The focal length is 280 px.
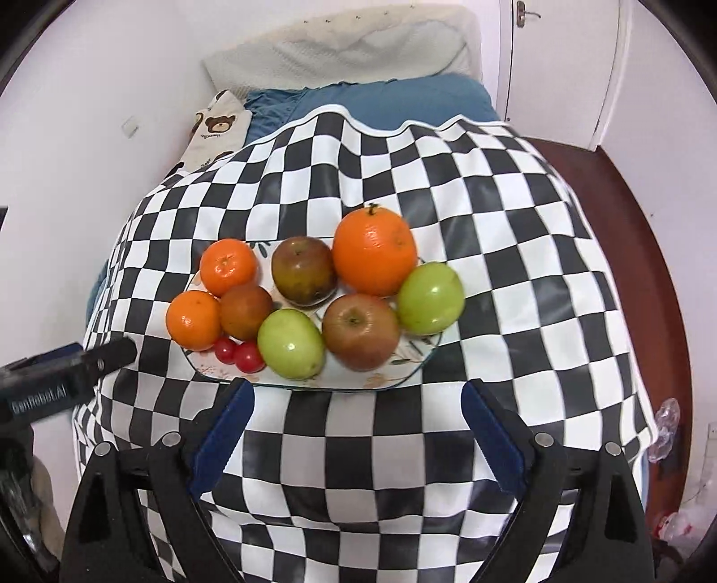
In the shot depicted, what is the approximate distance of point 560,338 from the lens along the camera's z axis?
186 millimetres

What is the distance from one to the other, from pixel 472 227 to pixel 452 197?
0.04 meters

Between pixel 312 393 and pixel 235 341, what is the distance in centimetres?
8.9

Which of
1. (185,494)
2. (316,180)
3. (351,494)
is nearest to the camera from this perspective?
(185,494)

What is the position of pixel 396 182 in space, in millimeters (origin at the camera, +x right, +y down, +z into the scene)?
(45, -135, 284)

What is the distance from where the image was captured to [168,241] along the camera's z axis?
0.29 meters

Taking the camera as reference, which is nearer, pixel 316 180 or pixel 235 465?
pixel 235 465

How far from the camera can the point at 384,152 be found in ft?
1.06

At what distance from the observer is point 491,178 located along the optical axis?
0.25m

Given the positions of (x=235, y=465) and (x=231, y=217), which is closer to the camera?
(x=235, y=465)

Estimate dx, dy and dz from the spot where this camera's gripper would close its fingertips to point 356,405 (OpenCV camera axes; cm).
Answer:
(-0.1, 4.4, 8.2)

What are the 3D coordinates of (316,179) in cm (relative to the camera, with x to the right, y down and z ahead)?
(-4.5, -13.8, 28.2)

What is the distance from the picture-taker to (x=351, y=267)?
0.726ft

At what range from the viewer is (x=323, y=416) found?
209mm

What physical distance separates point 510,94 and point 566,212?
164.9cm

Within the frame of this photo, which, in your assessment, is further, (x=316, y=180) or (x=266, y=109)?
(x=266, y=109)

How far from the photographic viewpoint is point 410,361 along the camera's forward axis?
0.745 ft

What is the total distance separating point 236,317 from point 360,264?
115 millimetres

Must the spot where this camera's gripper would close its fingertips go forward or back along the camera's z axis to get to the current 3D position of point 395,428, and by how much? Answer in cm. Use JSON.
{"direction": "forward", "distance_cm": 5.9}

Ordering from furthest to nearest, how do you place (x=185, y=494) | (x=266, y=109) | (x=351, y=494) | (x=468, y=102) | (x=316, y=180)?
1. (x=266, y=109)
2. (x=468, y=102)
3. (x=316, y=180)
4. (x=351, y=494)
5. (x=185, y=494)

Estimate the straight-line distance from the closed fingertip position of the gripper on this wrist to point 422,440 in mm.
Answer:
91

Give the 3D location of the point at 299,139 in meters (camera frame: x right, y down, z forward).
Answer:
(-0.071, -0.204, 0.293)

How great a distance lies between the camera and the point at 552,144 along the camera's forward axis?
131.1cm

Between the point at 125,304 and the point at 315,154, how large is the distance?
0.981ft

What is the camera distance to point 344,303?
205mm

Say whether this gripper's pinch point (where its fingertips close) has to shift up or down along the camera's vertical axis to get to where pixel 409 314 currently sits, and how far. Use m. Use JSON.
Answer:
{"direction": "up", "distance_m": 0.029}

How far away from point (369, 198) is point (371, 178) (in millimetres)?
35
